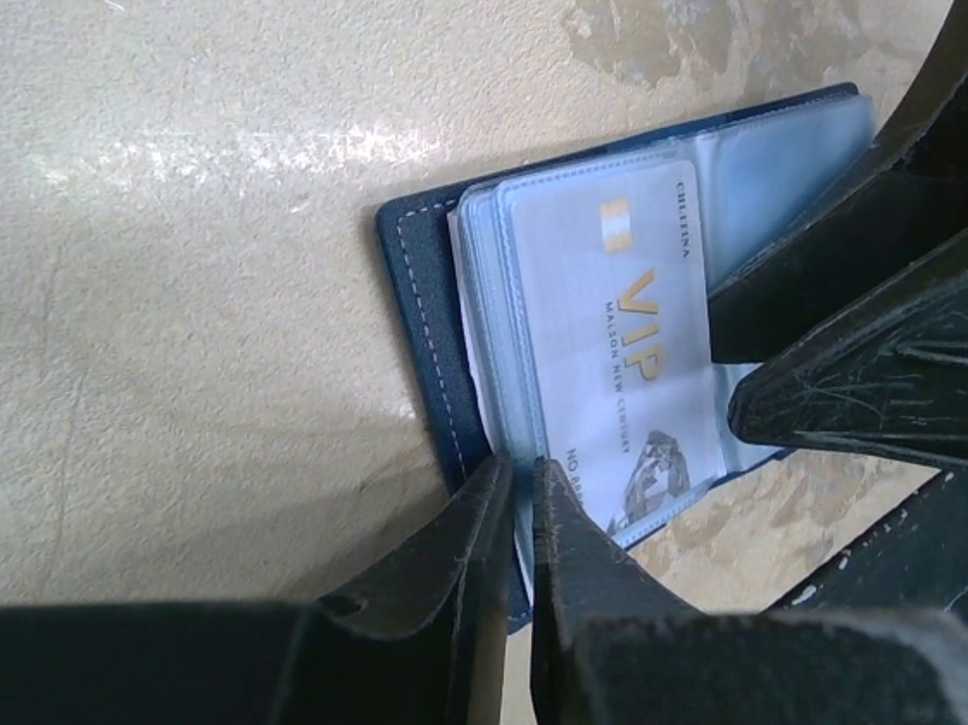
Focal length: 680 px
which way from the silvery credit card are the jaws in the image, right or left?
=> Left.
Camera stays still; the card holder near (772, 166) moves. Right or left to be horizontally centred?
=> Left.
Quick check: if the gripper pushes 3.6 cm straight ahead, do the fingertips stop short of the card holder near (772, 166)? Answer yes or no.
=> Yes.
